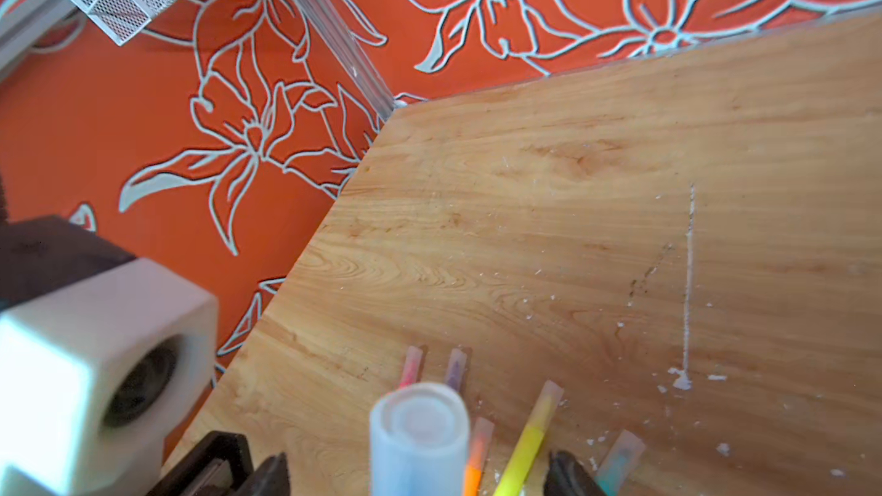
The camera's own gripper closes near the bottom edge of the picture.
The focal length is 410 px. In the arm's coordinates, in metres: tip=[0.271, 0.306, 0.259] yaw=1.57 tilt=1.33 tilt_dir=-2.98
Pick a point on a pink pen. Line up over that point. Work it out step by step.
Pink pen: at (412, 366)
Spot straight below the gripper: below the picture
Offset right in the picture ≈ -0.162 m
Offset up in the picture ≈ 0.193 m
Picture right, in the arm's axes = (cos(yaw), sin(yaw)) = (cos(1.57), sin(1.57)) = (0.001, 1.000)
Picture up, in the arm's axes = (-sin(yaw), cos(yaw)) = (-1.000, 0.001)
Move = offset right · picture right + offset up · picture up = -0.162 · (0.001, 1.000) + 0.193 · (-1.000, 0.001) = (-0.193, -0.162) m
New position = tip + move = (0.271, 0.306) + (-0.193, -0.162) = (0.078, 0.144) m
Distance to move = √((-0.193)² + (-0.162)²) = 0.252 m
Lined up before the move (within 0.02 m)? 0.252 ≥ 0.02, so no
